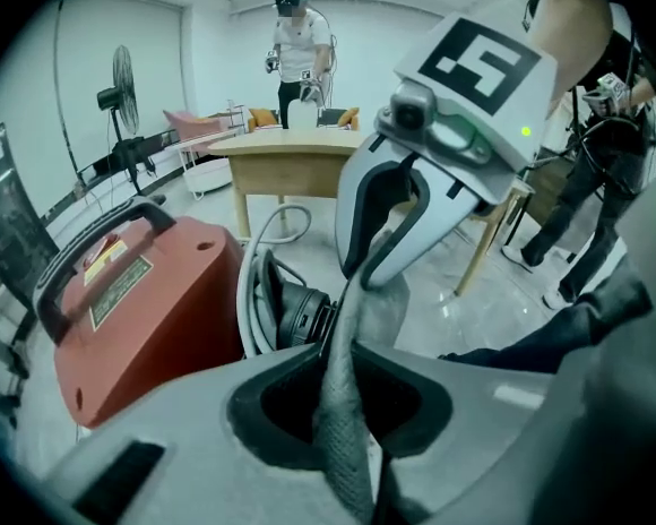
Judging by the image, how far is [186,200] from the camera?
1.15 m

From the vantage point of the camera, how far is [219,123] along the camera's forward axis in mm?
1467

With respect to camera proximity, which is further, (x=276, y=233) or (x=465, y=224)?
(x=465, y=224)

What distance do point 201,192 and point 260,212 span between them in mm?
721

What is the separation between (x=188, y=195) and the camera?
1228 millimetres

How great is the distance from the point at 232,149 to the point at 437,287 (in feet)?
2.68

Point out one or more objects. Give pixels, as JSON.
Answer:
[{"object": "dust bag", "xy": [345, 433]}]

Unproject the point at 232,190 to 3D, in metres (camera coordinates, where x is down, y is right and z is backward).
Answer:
(-0.584, -0.786, -1.231)

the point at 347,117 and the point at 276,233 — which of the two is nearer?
the point at 276,233

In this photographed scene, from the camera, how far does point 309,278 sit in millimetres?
660

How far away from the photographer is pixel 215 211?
100.5 cm

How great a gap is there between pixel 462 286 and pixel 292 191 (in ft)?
2.29

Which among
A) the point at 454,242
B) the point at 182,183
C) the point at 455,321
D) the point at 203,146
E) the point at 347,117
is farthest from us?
the point at 347,117

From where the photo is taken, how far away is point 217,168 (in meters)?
1.10

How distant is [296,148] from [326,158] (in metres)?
0.07

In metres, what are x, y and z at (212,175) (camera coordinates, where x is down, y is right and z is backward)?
(-0.674, -0.917, -1.106)

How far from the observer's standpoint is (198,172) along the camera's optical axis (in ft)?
3.48

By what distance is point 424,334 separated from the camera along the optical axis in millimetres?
499
